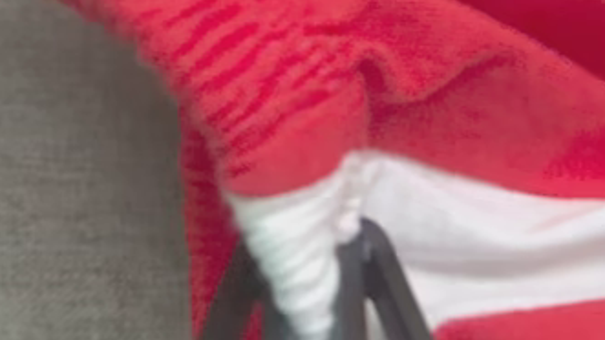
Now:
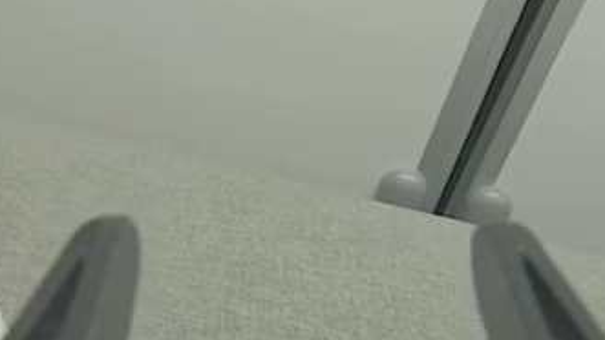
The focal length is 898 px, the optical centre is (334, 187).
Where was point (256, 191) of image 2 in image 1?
out of view
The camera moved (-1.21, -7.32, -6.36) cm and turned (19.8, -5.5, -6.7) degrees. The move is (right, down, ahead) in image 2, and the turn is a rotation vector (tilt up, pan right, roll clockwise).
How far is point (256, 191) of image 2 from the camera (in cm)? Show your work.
Match in image 1: out of view, so can't triangulate
Depth by eye ~ 39.1 cm
